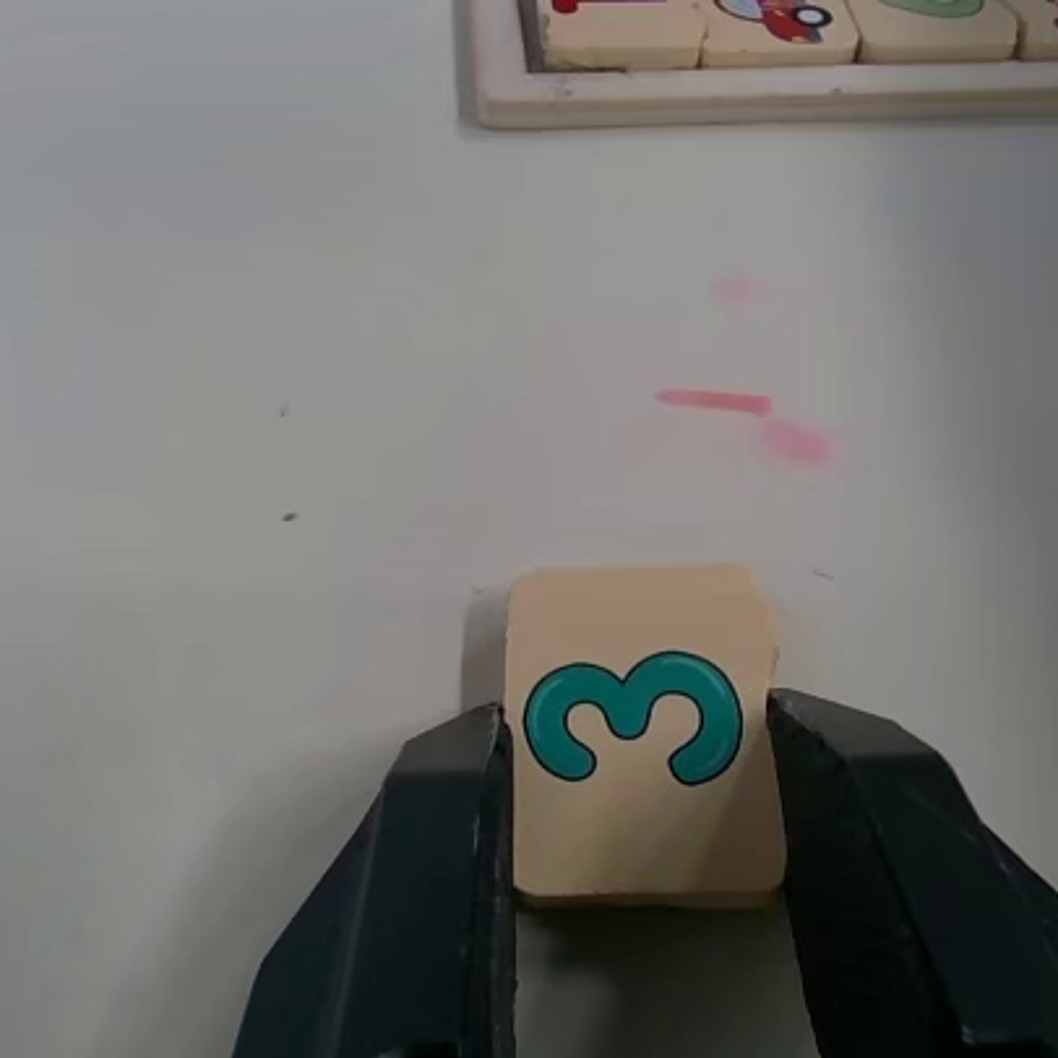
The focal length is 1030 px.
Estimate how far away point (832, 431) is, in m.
0.130
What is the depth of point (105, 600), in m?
0.114
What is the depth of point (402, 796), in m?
0.079
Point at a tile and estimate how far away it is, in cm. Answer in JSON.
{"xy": [637, 665], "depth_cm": 10.2}
